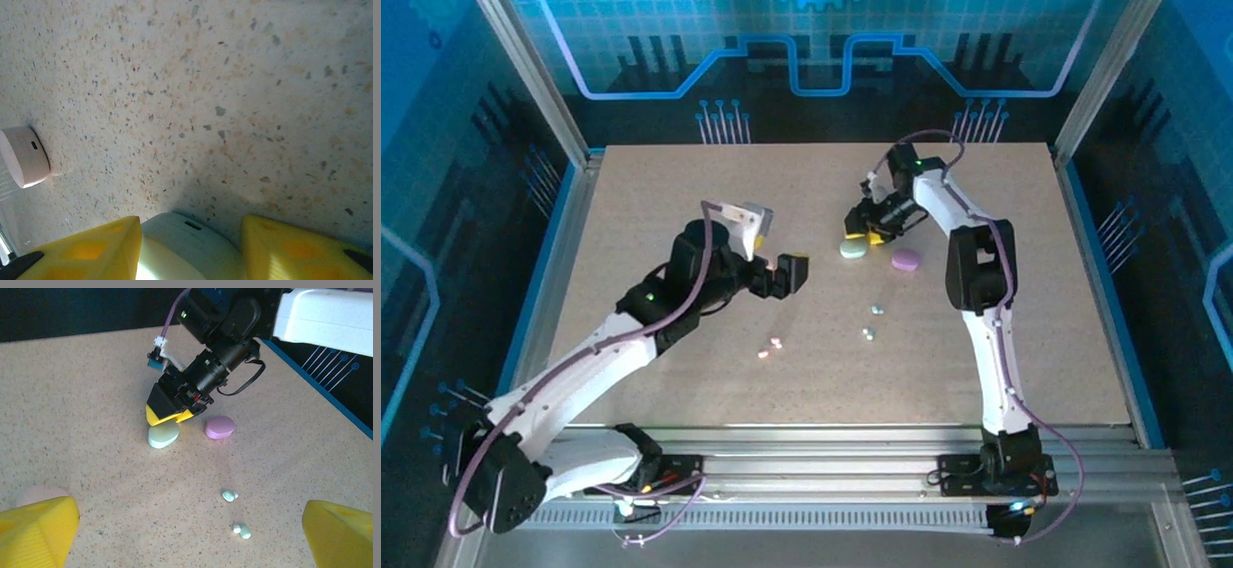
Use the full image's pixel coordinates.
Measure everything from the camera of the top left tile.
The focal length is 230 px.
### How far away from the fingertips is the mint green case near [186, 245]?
About 0.7 centimeters.

